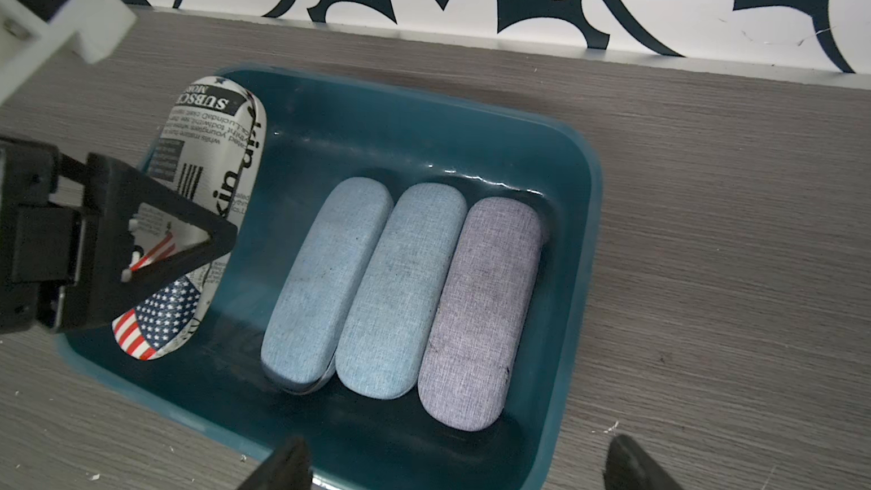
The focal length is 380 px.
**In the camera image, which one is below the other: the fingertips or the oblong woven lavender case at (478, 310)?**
the fingertips

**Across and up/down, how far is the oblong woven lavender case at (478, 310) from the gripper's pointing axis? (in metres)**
right 0.008; down 0.066

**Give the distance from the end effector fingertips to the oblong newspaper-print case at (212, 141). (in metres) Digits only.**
0.236

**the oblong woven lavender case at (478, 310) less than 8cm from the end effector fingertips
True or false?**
false

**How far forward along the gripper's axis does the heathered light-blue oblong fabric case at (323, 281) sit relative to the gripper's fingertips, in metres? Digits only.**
0.174

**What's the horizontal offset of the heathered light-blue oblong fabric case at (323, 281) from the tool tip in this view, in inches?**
left 4.2

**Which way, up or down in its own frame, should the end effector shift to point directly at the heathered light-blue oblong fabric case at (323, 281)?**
down

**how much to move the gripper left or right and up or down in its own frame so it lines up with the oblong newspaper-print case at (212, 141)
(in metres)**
left 0.158; up 0.032

